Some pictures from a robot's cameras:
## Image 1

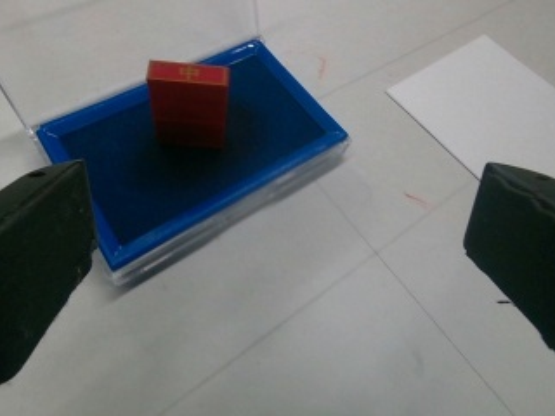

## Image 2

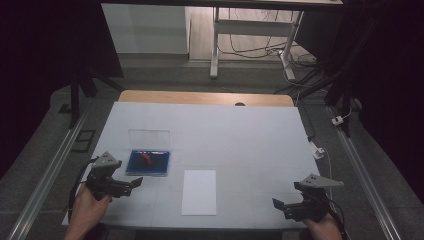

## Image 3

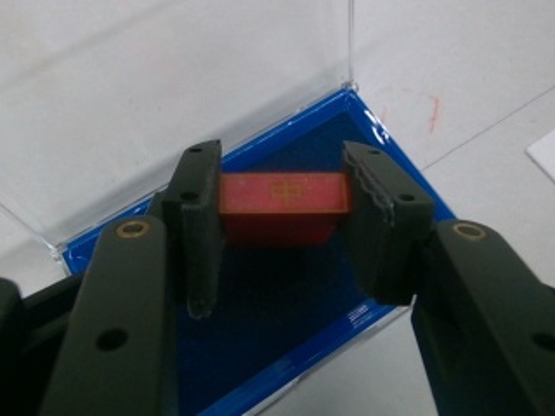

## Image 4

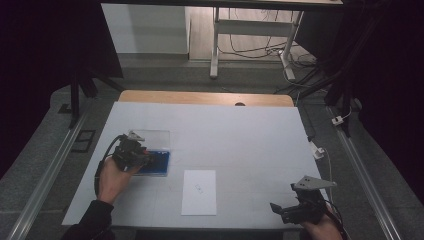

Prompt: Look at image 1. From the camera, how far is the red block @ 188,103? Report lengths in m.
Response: 0.160 m from the camera.

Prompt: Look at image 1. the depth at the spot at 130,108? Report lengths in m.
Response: 0.185 m from the camera.

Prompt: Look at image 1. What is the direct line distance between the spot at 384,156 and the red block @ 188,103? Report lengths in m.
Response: About 0.115 m apart.

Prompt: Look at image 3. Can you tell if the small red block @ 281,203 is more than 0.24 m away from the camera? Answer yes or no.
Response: no

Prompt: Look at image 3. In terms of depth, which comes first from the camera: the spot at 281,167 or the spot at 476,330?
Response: The spot at 476,330 is nearer.

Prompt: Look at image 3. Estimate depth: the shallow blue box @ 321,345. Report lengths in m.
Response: Depth: 0.130 m.

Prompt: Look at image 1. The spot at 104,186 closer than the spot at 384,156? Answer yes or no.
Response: yes

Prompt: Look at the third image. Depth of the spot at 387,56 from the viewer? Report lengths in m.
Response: About 0.186 m from the camera.

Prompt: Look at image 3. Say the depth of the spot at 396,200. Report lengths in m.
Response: Around 0.082 m.

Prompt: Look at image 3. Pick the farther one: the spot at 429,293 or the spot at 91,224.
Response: The spot at 91,224, it's more distant.

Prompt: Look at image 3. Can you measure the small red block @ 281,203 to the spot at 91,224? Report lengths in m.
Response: That's roughly 0.094 m.

